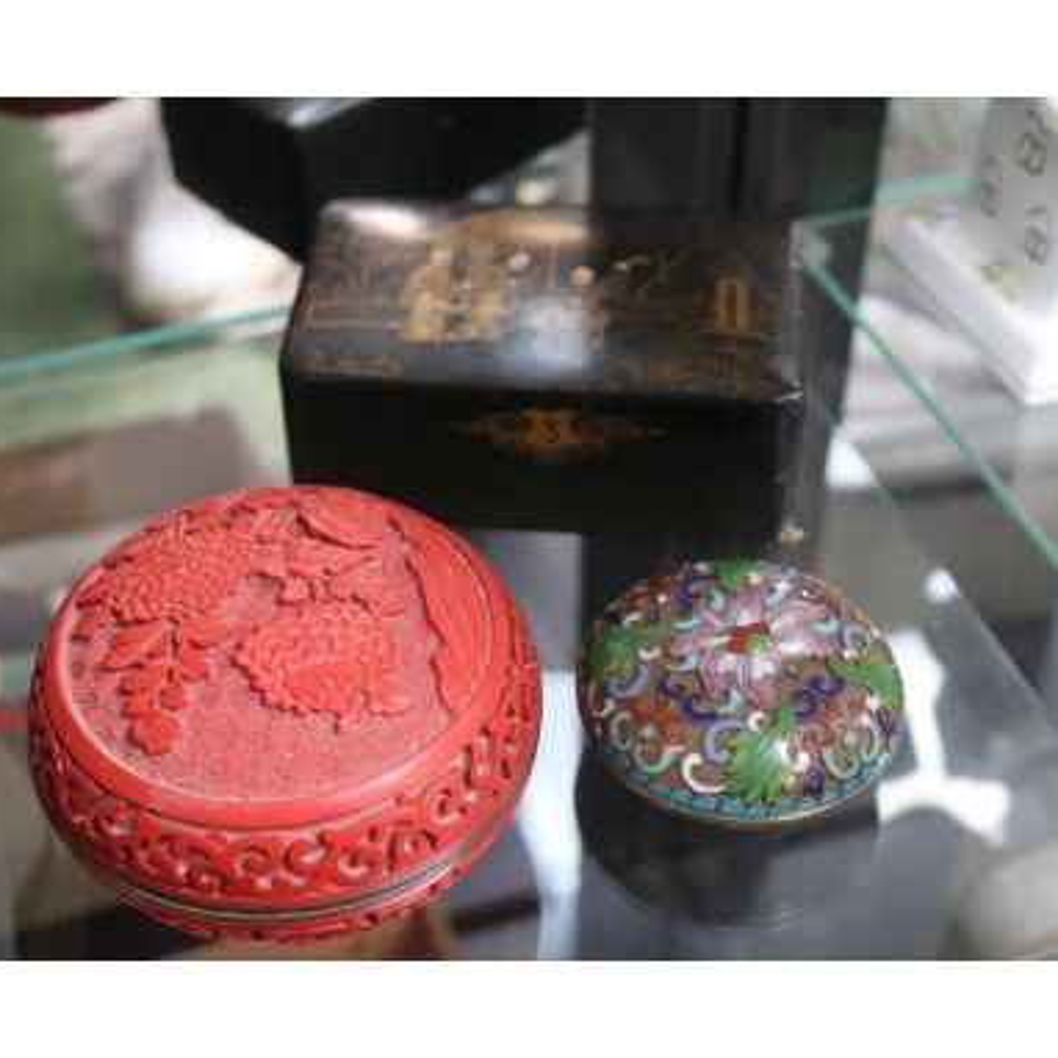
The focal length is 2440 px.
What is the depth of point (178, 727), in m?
0.501
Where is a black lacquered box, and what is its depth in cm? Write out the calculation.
Pixel: (552, 369)
Edge pixels: (286, 342), (801, 391)
Size in pixels = sqrt((801 - 286)**2 + (391 - 342)**2) = 517 px
Real size ~ 12.5 cm
Depth = focal length * real size / size in pixels = 2440 * 12.5 / 517 = 59.0 cm
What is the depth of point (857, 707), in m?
0.521
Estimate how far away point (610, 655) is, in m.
0.538
